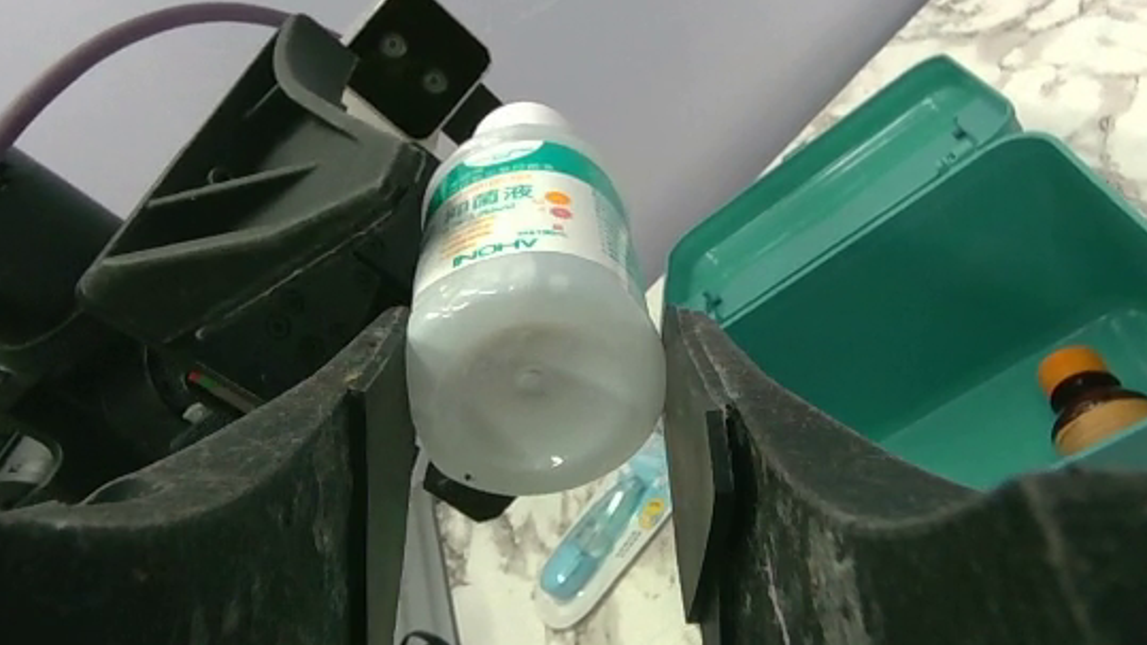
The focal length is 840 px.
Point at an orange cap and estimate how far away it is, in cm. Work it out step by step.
Location: (1073, 360)
Endpoints: (1038, 378), (1099, 354)
Apparent span = √((1099 − 1038)² + (378 − 354)²) = 66 px
Real span ≈ 2.8 cm
Depth = focal length × real span ÷ apparent span = 840 × 2.8 ÷ 66 = 35.6 cm
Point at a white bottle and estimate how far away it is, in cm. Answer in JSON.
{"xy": [533, 339], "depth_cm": 12.8}
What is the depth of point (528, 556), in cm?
61.2
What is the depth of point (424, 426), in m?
0.132
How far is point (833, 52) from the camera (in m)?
0.749
